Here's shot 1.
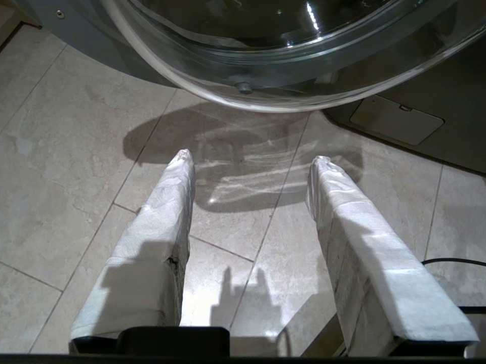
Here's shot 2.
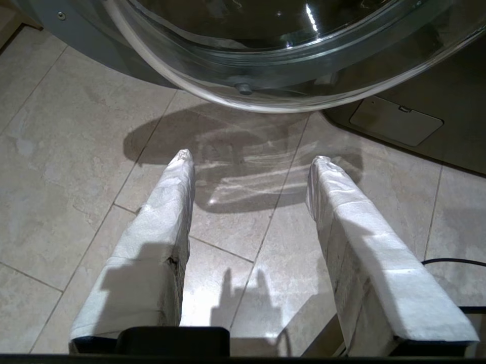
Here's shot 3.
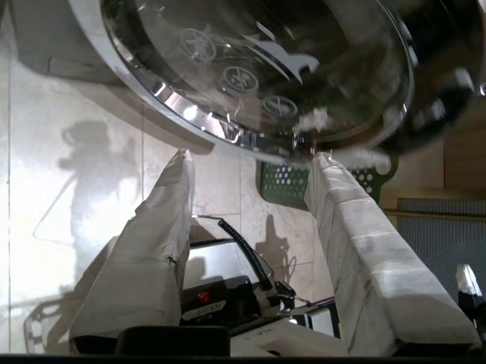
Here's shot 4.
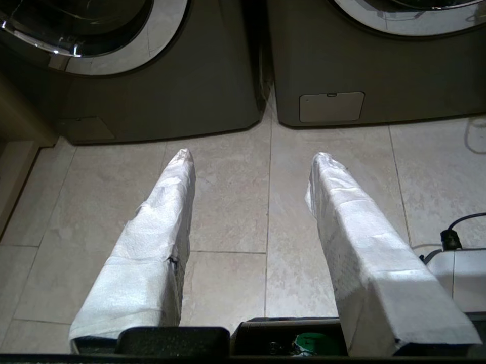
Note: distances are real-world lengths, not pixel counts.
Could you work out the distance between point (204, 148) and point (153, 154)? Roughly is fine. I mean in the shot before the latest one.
173 millimetres.

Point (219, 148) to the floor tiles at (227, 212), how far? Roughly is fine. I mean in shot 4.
223 millimetres.

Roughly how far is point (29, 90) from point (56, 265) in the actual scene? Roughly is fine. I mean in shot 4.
509 millimetres.

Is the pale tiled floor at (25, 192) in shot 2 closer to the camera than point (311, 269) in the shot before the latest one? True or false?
True.

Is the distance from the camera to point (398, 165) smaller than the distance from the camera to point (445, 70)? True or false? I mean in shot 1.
False.

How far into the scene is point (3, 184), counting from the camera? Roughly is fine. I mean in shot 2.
743 millimetres.

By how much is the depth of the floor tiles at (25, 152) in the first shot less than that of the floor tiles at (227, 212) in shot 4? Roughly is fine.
166 millimetres.

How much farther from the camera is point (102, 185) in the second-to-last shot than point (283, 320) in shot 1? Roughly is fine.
243 millimetres.

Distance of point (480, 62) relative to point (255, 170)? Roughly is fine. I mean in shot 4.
591 millimetres.

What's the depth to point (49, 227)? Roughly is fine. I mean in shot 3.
847 millimetres.

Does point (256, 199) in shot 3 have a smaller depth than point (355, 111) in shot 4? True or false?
False.

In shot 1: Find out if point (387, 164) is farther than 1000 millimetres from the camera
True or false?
False.

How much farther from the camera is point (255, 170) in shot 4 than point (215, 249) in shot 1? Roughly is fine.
269 millimetres.

